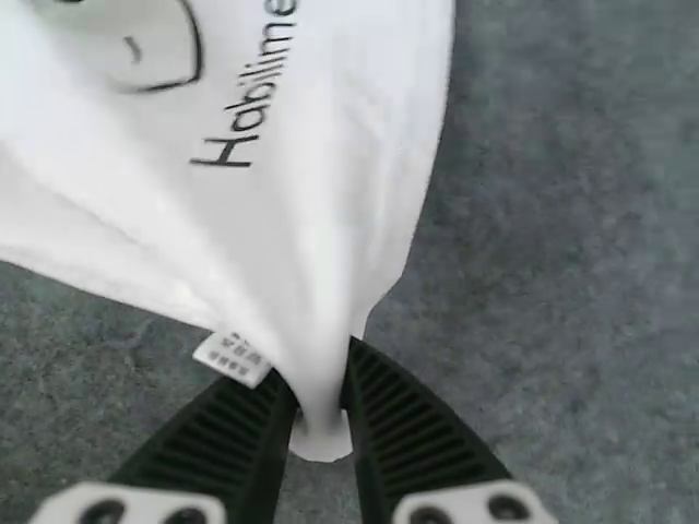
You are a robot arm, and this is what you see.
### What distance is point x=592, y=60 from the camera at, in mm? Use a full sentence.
Along the camera's viewing axis, point x=592, y=60 is 257 millimetres out.

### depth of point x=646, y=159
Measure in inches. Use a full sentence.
The camera sees point x=646, y=159 at a depth of 11.0 inches.

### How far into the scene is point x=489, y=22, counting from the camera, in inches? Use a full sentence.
Seen from the camera, point x=489, y=22 lies at a depth of 9.4 inches.

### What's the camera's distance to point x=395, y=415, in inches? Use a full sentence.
The camera is separated from point x=395, y=415 by 3.9 inches.

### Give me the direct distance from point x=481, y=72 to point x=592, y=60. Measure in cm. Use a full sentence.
As the crow flies, point x=481, y=72 to point x=592, y=60 is 6.4 centimetres.

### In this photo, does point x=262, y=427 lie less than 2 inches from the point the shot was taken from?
Nope

